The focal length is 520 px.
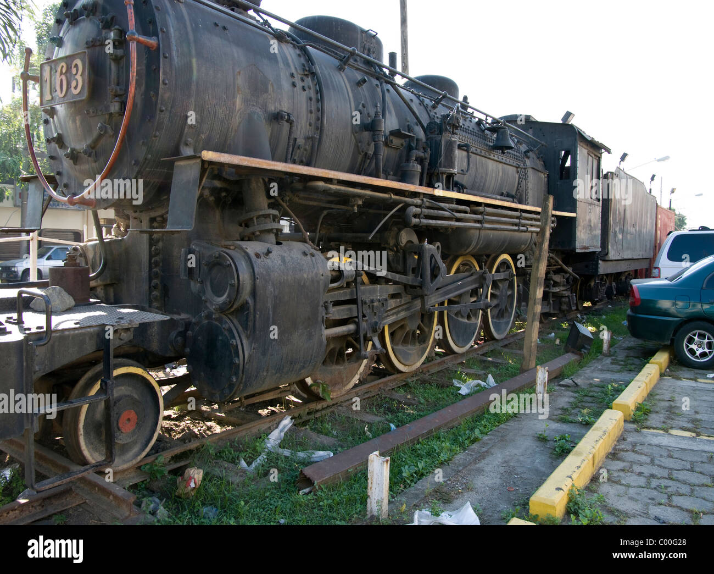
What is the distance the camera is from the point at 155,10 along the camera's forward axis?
336cm

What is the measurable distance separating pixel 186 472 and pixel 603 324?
9.40 m

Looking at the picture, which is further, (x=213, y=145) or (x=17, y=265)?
(x=17, y=265)

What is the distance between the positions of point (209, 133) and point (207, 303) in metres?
1.20

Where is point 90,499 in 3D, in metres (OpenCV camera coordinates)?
(-1.48, 1.18, 2.89)

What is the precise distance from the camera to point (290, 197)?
172 inches

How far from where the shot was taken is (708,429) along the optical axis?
15.0 feet

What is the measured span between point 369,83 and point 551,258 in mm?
5963

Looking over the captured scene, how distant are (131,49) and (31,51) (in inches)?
58.7

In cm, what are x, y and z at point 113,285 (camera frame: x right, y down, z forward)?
(-200, -2, 428)

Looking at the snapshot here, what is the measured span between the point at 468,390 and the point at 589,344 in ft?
8.92

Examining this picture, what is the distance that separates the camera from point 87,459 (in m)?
3.26

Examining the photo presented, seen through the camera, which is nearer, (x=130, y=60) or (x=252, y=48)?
(x=130, y=60)

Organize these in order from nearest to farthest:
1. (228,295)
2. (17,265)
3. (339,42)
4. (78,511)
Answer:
(78,511) → (228,295) → (339,42) → (17,265)

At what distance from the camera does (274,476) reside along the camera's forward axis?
11.5ft

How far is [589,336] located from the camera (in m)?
7.42

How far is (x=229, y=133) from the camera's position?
150 inches

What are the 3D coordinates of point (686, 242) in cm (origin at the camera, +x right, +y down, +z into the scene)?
(681, -93, 1079)

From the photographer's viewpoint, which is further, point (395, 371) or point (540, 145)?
point (540, 145)

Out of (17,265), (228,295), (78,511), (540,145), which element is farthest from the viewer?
(17,265)

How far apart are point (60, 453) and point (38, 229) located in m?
1.96

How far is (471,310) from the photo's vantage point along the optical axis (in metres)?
7.57

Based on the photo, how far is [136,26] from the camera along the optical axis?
3.44 metres
